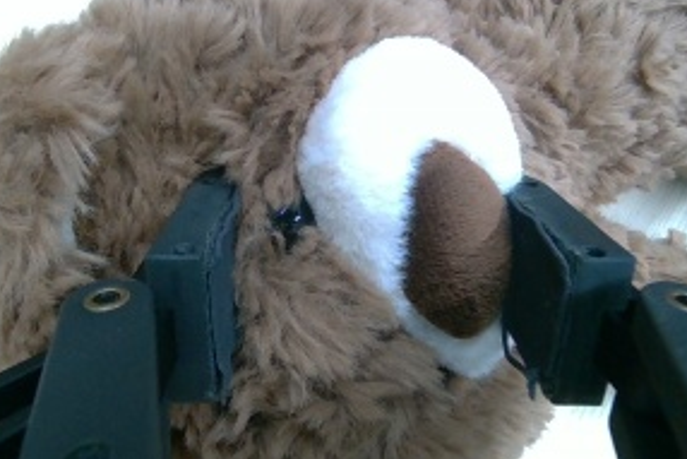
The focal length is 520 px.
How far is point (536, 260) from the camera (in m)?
0.085
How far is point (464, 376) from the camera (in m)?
0.107
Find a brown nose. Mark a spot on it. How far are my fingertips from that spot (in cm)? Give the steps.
Where the fingertips would meet: pixel (363, 219), depth ≈ 11.4 cm
Brown nose: pixel (460, 224), depth ≈ 9.4 cm
Ahead = object depth - fingertip depth = 9.4 - 11.4 = -2.0 cm
Right of the fingertips ≈ 1.6 cm
Down from the fingertips ≈ 0.0 cm
Distance = sqrt(ahead^2 + right^2 + down^2) = sqrt((-2.0)^2 + 1.6^2 + 0.0^2) = 2.6 cm
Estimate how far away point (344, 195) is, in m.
0.100
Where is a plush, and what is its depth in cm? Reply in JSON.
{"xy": [414, 51], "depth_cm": 10.5}
